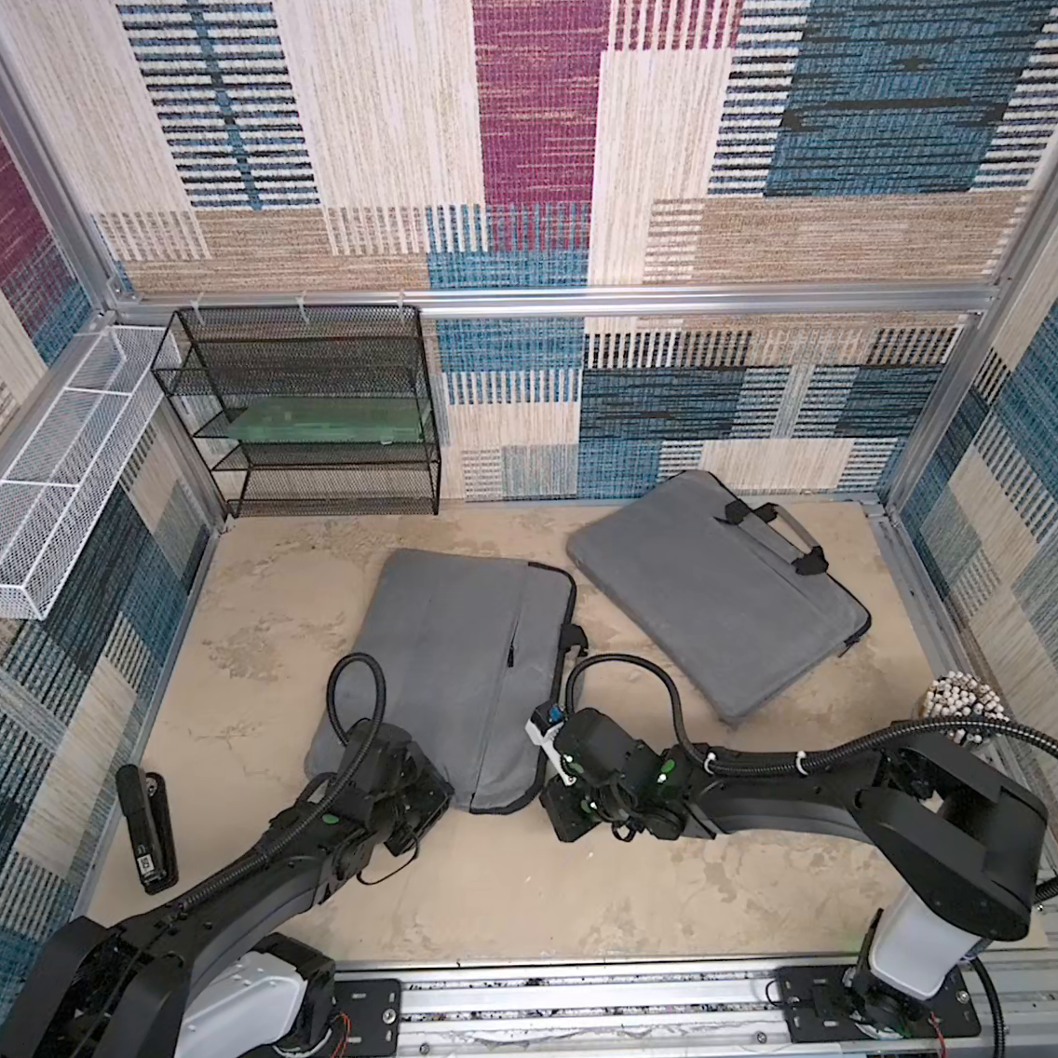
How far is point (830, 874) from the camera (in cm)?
84.8
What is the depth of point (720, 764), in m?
0.624
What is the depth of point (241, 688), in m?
1.017
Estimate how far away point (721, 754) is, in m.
0.633
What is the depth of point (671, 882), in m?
0.839
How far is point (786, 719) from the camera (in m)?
0.978
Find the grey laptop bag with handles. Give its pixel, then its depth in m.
(743, 614), 1.036 m
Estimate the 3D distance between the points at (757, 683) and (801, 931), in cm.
31.2
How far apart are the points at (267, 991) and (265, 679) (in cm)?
49.4
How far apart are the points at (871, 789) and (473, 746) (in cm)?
52.9
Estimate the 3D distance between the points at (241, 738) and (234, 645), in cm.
15.8
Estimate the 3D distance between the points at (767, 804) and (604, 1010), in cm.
37.0
